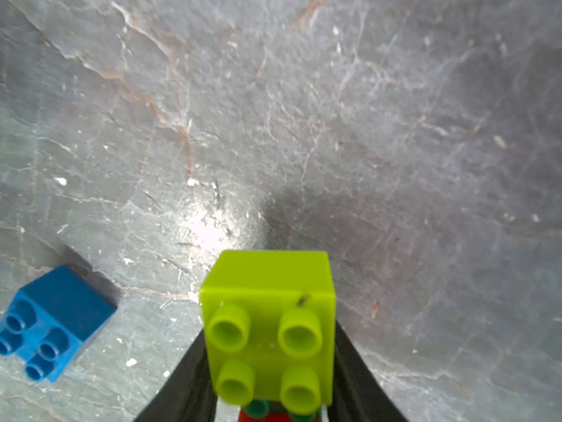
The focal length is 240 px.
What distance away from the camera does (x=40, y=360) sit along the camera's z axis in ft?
0.310

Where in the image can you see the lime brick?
[267, 329]

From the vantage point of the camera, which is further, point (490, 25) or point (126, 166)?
point (126, 166)

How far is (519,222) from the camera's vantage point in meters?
0.083

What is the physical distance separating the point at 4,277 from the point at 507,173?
8.50 inches

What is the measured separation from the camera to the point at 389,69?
0.073 metres

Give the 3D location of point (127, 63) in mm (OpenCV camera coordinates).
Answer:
(-54, -48, 78)

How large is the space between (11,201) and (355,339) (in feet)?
0.523

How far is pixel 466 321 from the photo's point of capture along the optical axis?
95 millimetres

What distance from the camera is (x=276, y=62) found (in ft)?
0.246

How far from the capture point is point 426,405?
0.108 metres

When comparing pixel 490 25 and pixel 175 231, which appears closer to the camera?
pixel 490 25

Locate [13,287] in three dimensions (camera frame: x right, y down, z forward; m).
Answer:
(-0.133, 0.035, 0.111)

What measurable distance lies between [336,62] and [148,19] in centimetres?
6.3

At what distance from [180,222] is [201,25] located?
0.065 m

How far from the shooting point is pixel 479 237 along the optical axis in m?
0.086

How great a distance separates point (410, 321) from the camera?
0.097 meters
